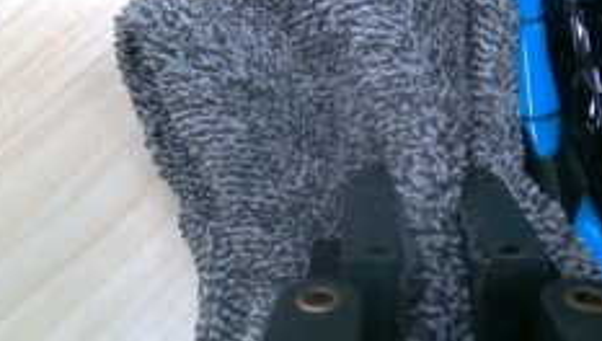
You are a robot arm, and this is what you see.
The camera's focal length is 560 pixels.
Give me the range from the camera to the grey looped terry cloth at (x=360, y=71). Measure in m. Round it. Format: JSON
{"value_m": 0.09}
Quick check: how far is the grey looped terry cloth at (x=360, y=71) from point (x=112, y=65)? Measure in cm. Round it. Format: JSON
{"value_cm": 9}
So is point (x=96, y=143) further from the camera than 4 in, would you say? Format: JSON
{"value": true}
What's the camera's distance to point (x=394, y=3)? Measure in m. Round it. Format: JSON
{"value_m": 0.09}
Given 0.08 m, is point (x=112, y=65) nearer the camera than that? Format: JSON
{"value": false}
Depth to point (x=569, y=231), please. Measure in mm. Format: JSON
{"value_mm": 101}
